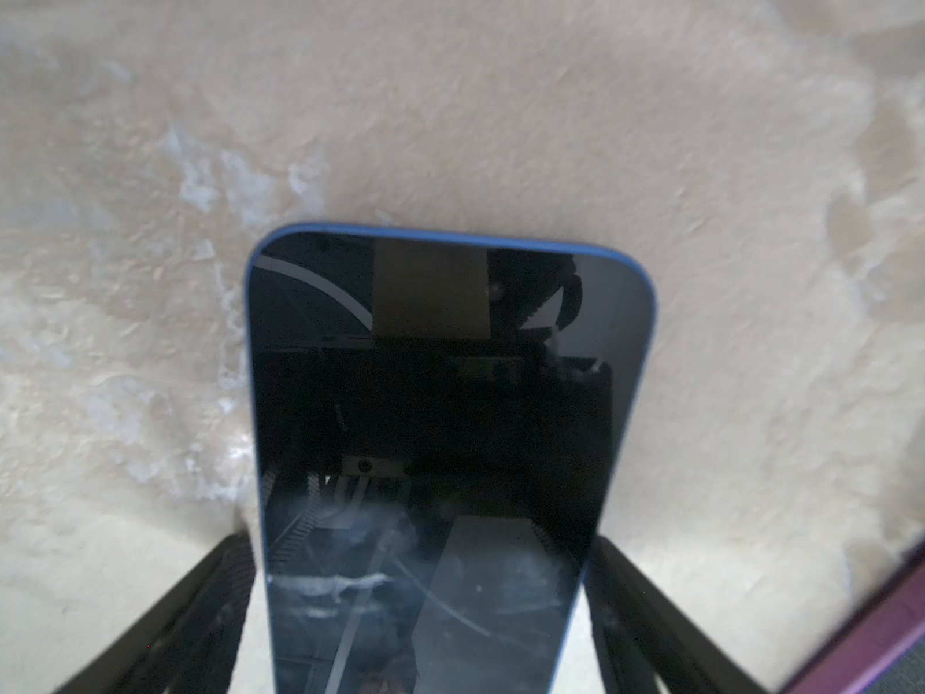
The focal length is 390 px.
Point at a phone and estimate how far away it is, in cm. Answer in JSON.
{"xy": [450, 355], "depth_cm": 7.1}
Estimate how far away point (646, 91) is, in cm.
6.7
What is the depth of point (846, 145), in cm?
7.0
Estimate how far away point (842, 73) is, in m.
0.067
